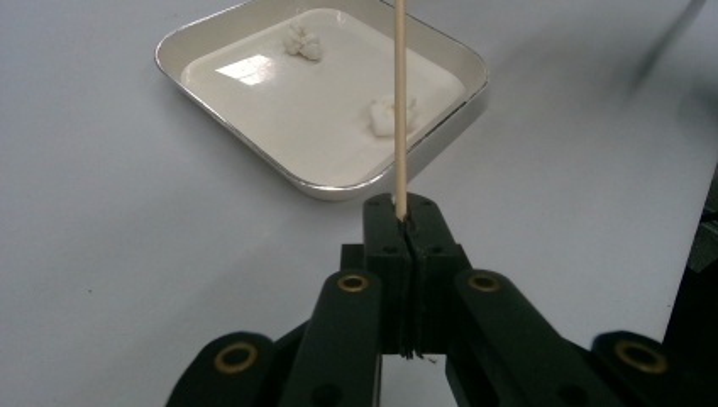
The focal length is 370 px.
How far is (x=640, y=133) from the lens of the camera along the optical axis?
0.759ft

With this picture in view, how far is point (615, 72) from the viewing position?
0.27 metres

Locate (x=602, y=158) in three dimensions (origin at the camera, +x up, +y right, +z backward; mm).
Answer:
(26, 142, -214)

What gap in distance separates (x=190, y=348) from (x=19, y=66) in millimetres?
195

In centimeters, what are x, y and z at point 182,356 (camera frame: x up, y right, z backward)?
(-5.4, -6.3, -12.9)

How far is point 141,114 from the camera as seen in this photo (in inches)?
7.60

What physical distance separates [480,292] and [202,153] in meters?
0.16

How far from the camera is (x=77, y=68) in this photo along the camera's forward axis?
0.21 m

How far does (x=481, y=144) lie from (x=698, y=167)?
13.4cm

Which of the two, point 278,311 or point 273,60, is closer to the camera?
point 278,311

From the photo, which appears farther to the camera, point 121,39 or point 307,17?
point 307,17

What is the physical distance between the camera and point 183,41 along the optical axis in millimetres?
210

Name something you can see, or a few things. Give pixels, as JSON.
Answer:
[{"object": "thin wooden stick", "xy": [400, 109]}]

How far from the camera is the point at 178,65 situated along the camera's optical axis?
0.683ft

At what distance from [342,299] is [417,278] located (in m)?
0.02

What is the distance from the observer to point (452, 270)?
0.07m

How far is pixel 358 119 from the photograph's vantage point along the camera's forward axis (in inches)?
8.12

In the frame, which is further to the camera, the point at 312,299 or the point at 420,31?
the point at 420,31
